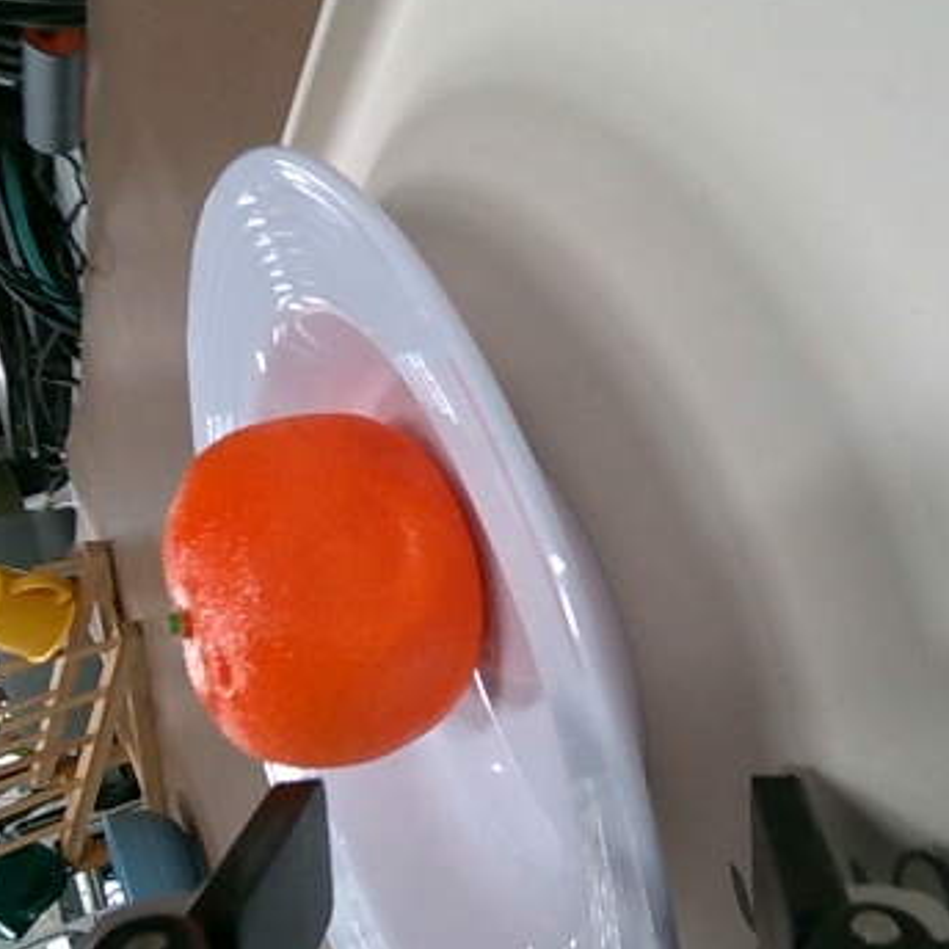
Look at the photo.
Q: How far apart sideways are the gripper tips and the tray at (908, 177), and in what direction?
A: Close to 4.3 centimetres to the right.
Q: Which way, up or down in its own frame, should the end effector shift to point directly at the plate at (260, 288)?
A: It's up.
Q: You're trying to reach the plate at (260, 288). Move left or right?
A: Left, judging by the image.
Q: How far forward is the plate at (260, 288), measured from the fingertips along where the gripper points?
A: Around 7.2 centimetres to go.
